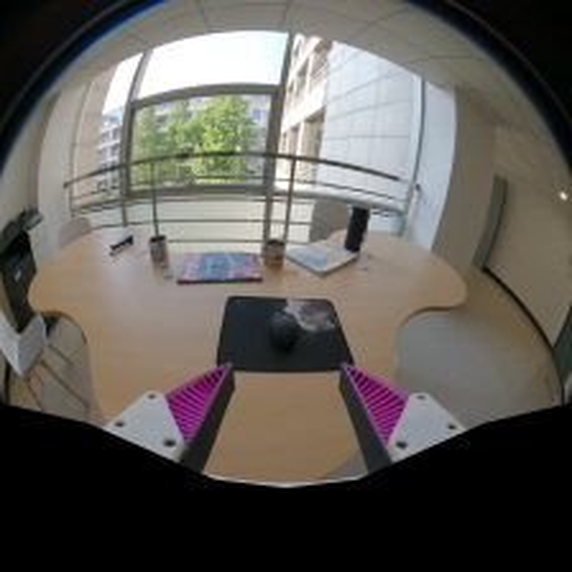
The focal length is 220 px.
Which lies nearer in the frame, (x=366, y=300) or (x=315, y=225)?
(x=366, y=300)

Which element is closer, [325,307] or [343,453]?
[343,453]

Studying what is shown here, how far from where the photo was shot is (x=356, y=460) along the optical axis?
869 mm

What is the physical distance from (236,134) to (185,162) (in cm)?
52.7

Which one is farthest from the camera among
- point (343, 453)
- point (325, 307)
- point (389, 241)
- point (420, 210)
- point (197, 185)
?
point (420, 210)

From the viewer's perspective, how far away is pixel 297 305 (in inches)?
24.39

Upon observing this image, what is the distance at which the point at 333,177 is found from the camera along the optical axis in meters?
1.926

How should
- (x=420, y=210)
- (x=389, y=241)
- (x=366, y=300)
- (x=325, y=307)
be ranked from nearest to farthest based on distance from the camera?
1. (x=325, y=307)
2. (x=366, y=300)
3. (x=389, y=241)
4. (x=420, y=210)

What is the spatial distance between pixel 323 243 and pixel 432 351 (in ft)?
4.702

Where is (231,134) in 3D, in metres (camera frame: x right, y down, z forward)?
(-0.497, -1.359, 1.624)

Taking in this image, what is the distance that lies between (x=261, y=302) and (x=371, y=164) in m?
2.659

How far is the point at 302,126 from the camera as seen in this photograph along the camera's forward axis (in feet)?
5.658

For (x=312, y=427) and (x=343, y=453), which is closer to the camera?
(x=343, y=453)

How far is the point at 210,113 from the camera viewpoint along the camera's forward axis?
4.856 feet

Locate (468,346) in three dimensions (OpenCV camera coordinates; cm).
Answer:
(181.5, 60.5, 158.5)

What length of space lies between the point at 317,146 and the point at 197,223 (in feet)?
4.552

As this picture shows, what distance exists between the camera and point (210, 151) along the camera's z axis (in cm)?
161.5

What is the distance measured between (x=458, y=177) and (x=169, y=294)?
246.7 centimetres

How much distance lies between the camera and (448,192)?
5.123 ft

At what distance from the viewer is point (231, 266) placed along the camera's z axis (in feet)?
2.459

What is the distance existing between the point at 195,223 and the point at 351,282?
1747 mm

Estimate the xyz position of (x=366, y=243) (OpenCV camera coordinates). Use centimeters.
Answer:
(42.5, -22.0, 112.2)

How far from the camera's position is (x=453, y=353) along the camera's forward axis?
1514 mm
